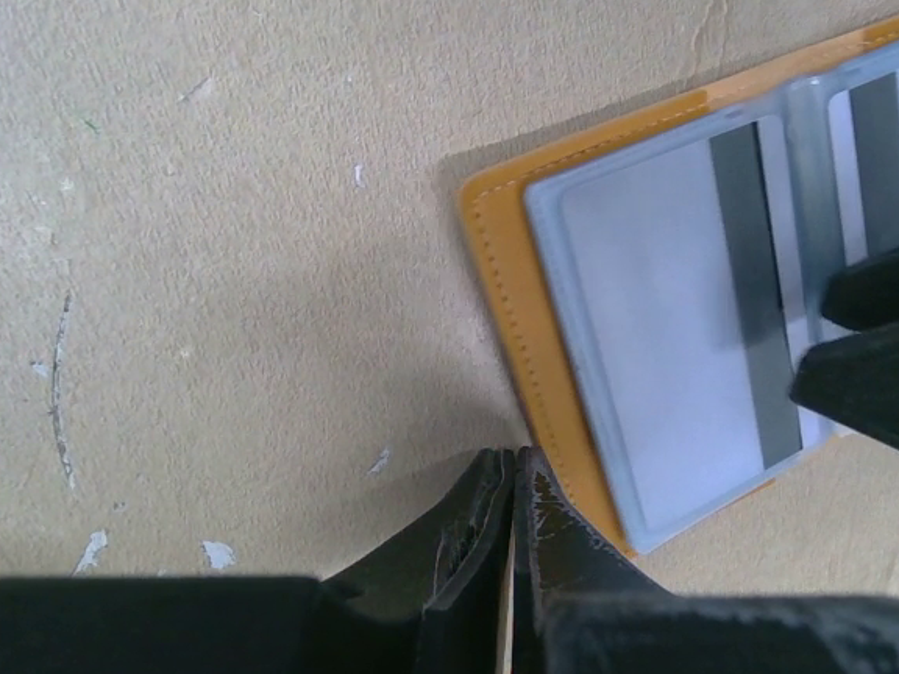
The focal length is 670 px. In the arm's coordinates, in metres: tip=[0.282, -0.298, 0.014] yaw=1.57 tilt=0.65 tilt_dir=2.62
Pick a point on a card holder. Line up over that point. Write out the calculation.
Card holder: pixel (692, 222)
Where the gripper would land: (506, 454)
Offset right in the picture ≈ 0.039 m
Offset up in the picture ≈ 0.051 m
Picture right, in the arm's axes = (cos(yaw), sin(yaw)) = (cos(1.57), sin(1.57)) = (0.001, 1.000)
Picture up, in the arm's axes = (-sin(yaw), cos(yaw)) = (-1.000, 0.001)
Move = offset right · picture right + offset up · picture up = 0.039 · (0.001, 1.000) + 0.051 · (-1.000, 0.001) = (-0.051, 0.039) m
Goal = tip + move = (0.282, -0.298) + (-0.051, 0.039) = (0.231, -0.259) m
Distance to move = √((-0.051)² + 0.039²) = 0.064 m
Already lined up (within 0.02 m)? 0.064 ≥ 0.02, so no
